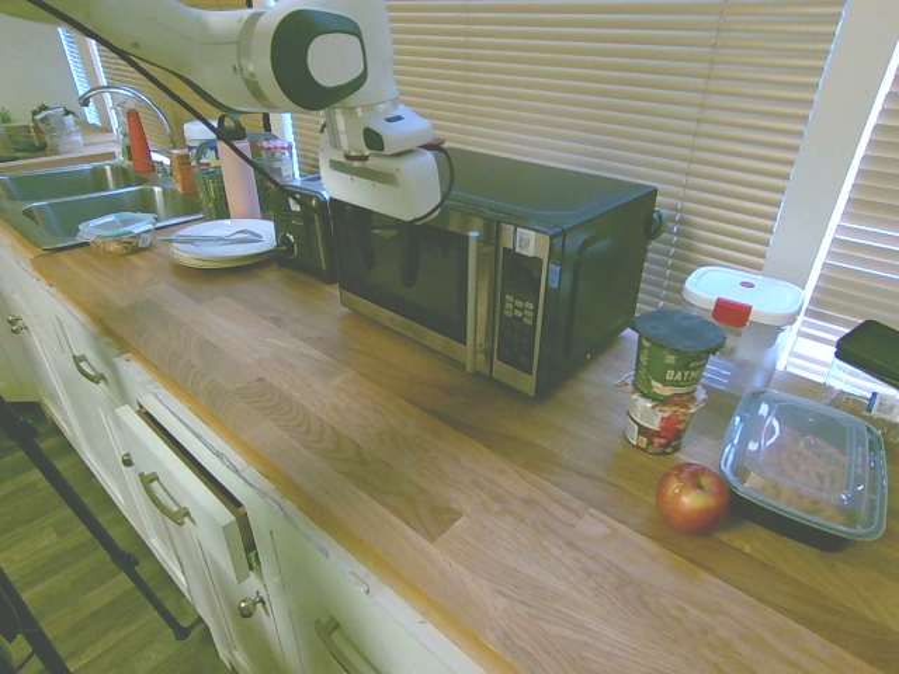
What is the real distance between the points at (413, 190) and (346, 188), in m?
0.14
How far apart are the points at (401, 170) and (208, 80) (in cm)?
20.6
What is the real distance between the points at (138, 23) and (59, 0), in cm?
13.9
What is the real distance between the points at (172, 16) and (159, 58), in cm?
3.9
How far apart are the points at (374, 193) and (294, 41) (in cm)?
19.6
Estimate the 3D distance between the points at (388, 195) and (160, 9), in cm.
26.8
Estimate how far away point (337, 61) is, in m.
0.52
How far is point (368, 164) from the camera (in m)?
0.65
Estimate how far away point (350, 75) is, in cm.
53.4
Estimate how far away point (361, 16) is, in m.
0.55
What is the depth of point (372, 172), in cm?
64.5
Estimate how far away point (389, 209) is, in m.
0.65
